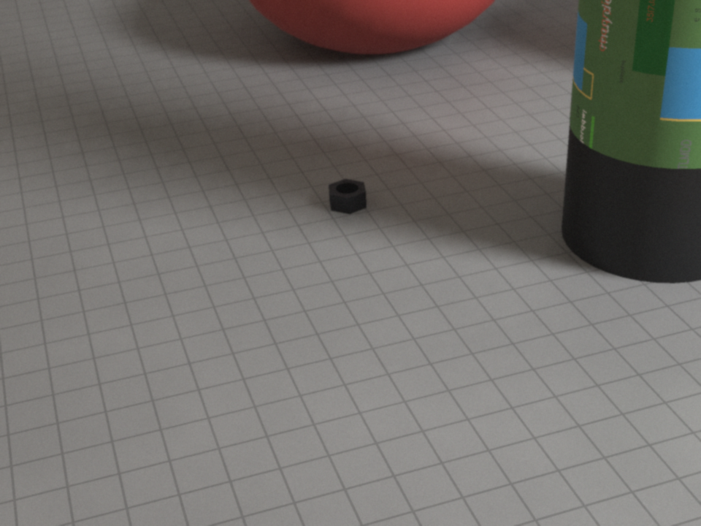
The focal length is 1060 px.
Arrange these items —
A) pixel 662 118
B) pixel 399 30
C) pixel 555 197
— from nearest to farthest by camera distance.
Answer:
pixel 662 118 → pixel 555 197 → pixel 399 30

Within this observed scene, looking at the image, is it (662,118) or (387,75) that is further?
(387,75)

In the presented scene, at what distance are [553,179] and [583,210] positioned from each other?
58mm

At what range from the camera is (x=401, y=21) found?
46.3 centimetres

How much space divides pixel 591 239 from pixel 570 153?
2.9 centimetres

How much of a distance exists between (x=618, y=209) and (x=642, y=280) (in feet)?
0.082

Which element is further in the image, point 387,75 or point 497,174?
point 387,75

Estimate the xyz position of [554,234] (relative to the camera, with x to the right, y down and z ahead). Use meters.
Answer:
(0.069, -0.010, 0.358)

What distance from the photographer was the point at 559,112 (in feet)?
1.448

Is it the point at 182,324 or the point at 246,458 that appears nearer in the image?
the point at 246,458

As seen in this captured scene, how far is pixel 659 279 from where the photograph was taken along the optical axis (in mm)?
329

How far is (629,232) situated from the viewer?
324 mm

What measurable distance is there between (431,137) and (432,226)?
0.071 meters

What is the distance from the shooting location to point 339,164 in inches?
16.07

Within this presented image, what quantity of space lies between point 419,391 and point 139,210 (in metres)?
0.144

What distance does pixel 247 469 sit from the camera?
10.48 inches

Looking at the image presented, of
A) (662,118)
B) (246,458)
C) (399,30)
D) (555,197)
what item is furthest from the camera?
(399,30)

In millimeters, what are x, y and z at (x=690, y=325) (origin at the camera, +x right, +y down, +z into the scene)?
(100, 18, 310)

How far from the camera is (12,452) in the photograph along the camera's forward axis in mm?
275

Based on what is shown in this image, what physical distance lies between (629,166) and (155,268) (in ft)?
0.507

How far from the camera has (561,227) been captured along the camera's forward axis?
35.9cm

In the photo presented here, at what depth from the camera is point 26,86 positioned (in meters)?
0.489

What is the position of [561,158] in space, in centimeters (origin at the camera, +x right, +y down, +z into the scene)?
(8.1, -4.0, 40.5)
